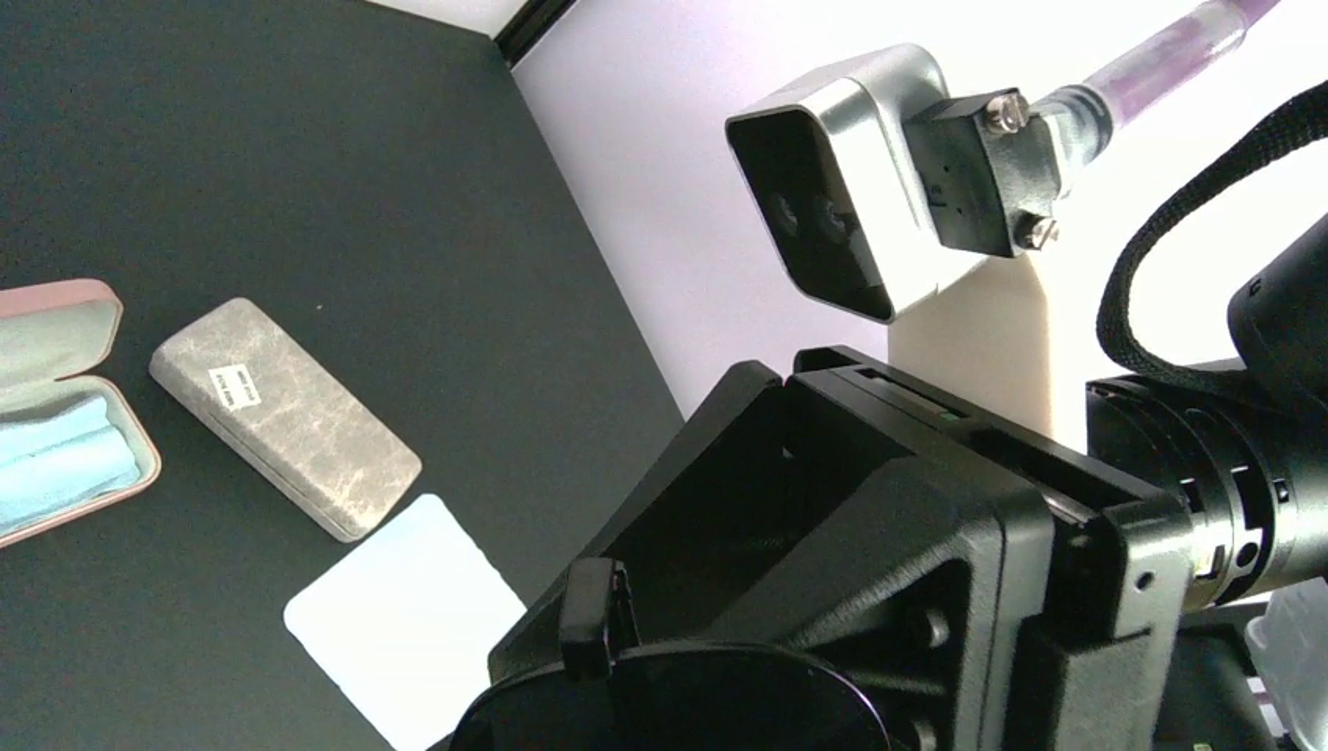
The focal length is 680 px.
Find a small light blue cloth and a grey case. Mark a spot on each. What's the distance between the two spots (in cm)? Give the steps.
Small light blue cloth: pixel (66, 457), depth ~ 34.7 cm
Grey case: pixel (232, 366), depth ~ 40.1 cm
Offset in the image plane ~ 7.0 cm
Depth offset = 40.1 - 34.7 = 5.4 cm
Straight-line distance = sqrt(offset in the image plane**2 + depth offset**2) = sqrt(7.0**2 + 5.4**2) = 8.8 cm
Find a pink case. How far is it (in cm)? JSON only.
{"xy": [57, 316], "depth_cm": 31.4}
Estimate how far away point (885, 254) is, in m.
0.11
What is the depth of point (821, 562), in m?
0.11
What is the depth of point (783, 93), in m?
0.12
